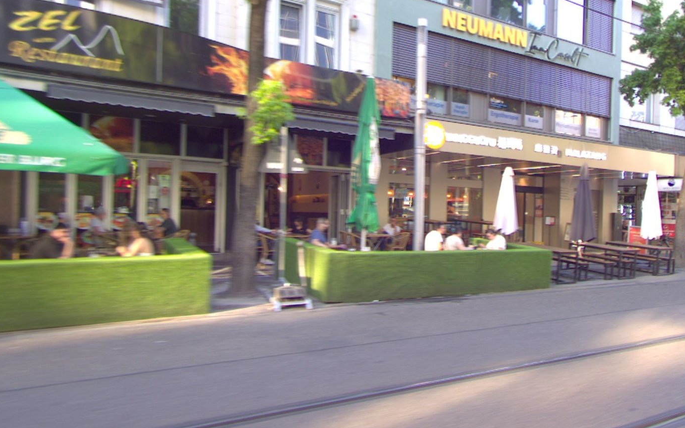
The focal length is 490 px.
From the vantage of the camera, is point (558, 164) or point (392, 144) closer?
point (392, 144)

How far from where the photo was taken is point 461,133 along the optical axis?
13044mm

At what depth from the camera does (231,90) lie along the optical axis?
417 inches

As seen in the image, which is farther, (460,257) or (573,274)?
(573,274)

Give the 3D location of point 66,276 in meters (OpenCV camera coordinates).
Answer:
(-3.53, 0.77, 6.57)

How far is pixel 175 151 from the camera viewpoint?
12.4 meters

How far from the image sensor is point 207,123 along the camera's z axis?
12.6 m

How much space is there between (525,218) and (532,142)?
6.18 m

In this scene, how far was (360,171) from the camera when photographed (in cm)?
1022

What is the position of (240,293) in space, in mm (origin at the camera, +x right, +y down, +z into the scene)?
(-1747, 1332, 8660)

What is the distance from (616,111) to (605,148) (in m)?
5.56

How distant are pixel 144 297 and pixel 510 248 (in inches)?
275

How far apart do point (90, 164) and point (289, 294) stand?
3.37m

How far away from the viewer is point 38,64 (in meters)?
9.19

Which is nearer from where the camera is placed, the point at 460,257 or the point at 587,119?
the point at 460,257

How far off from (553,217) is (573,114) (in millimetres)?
5459

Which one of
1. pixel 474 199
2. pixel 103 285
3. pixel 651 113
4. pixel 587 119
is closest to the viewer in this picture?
pixel 103 285

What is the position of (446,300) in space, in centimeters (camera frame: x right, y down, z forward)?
(185, 146, 852)

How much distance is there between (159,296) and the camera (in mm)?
7142

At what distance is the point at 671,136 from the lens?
72.2 feet

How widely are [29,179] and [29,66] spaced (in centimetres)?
300

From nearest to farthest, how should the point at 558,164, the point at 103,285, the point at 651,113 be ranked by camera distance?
1. the point at 103,285
2. the point at 558,164
3. the point at 651,113

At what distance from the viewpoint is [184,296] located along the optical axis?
733 centimetres
